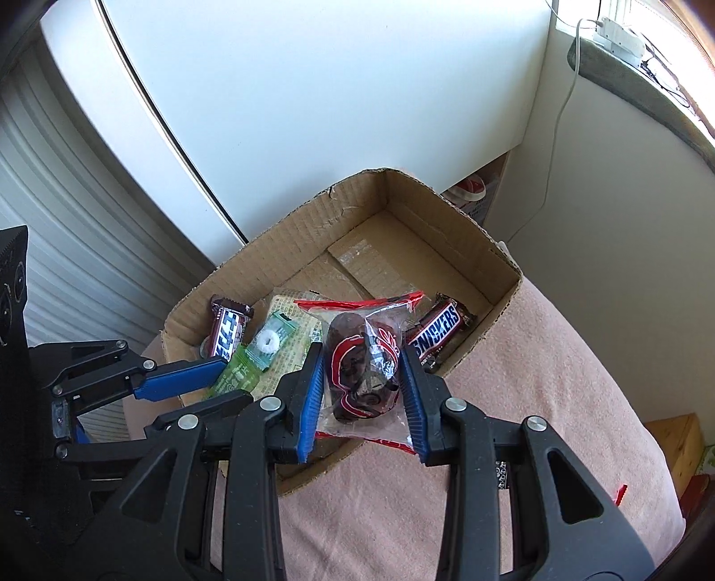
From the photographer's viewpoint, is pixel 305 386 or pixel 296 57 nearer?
pixel 305 386

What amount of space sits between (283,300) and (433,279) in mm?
131

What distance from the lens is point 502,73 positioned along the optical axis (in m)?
0.29

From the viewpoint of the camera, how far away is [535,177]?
0.52m

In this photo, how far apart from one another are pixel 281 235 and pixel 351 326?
0.497 ft

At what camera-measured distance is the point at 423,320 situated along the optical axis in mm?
200

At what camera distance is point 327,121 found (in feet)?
0.74

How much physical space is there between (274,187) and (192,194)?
0.08 meters

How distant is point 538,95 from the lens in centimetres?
37.8

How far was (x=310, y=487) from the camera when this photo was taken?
0.18 m

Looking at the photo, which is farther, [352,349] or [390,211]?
[390,211]

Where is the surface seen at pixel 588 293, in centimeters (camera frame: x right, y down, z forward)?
(58.7, 2.9, 52.4)

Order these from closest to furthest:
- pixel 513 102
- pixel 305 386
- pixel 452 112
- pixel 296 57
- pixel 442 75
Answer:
pixel 305 386, pixel 296 57, pixel 442 75, pixel 452 112, pixel 513 102

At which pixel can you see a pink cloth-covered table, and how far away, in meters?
(536, 380), 0.191 meters

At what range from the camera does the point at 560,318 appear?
8.40 inches

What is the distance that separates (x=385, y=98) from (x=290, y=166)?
125 mm

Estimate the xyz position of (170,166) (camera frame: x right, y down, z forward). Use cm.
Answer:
(-14.3, -8.8, 15.8)

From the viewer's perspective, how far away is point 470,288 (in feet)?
0.77
